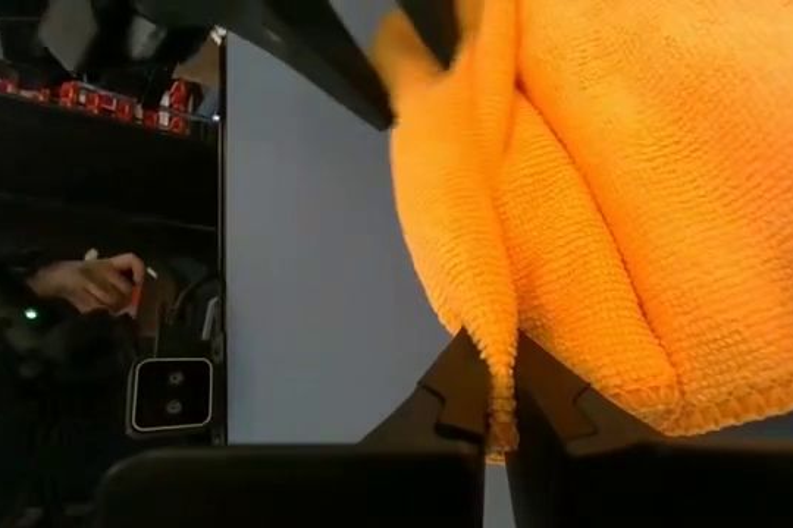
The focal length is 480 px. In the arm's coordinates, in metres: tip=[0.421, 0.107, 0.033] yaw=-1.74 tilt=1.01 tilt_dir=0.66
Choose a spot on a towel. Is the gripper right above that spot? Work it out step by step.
Towel: pixel (651, 145)
Where the gripper would land: (559, 352)
Offset right in the image ≈ 0.034 m
Offset up in the image ≈ 0.045 m
Image right, in the arm's axes = (cos(yaw), sin(yaw)) = (cos(-1.74), sin(-1.74)) = (-0.168, -0.986)
Image up, in the arm's axes = (-sin(yaw), cos(yaw)) = (0.986, -0.168)
Move = offset right × image right + offset up × image up = 0.034 × (-0.168, -0.986) + 0.045 × (0.986, -0.168) = (0.039, -0.041) m
Goal = tip + move = (0.421, 0.107) + (0.039, -0.041) = (0.460, 0.066) m
Distance to move = √(0.039² + (-0.041)²) = 0.057 m
Lined up (within 0.02 m)? 0.057 ≥ 0.02, so no
